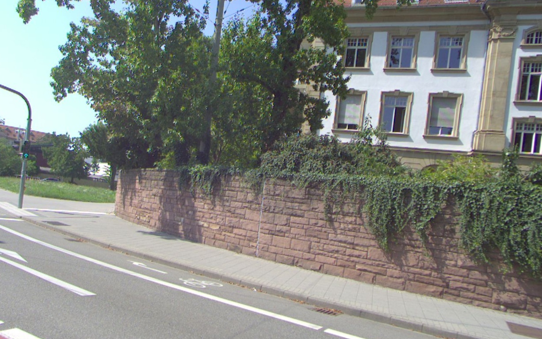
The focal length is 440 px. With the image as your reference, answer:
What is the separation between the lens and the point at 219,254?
40.0ft

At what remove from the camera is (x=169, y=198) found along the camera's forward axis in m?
16.0

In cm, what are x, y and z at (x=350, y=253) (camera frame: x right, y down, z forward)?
(194, 201, 1104)

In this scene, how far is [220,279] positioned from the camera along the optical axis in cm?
930

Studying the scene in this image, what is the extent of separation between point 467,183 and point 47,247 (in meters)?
9.56

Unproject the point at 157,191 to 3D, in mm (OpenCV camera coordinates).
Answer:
(-4517, 840, 16813)

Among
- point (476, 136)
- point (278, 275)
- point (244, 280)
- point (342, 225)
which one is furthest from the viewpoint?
point (476, 136)

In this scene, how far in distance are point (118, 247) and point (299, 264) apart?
493 centimetres

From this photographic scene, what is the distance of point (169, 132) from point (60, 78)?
435cm

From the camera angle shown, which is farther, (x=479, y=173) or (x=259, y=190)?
(x=259, y=190)

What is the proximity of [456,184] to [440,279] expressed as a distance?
6.61 feet

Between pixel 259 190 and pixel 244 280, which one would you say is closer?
pixel 244 280

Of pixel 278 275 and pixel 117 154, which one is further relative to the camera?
pixel 117 154

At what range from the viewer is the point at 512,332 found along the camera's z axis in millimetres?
7731

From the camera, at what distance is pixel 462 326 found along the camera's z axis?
7.66 meters

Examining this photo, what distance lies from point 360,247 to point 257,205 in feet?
10.8

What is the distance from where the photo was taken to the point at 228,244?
1339cm

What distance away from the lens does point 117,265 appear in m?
8.81

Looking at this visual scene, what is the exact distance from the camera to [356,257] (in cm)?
1096

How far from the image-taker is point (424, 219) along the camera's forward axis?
10.1 m

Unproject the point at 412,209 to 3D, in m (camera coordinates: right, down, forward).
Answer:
(3.16, 0.90, 10.37)

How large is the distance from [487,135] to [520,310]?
73.3 feet

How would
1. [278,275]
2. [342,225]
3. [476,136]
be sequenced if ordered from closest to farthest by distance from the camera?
[278,275] → [342,225] → [476,136]
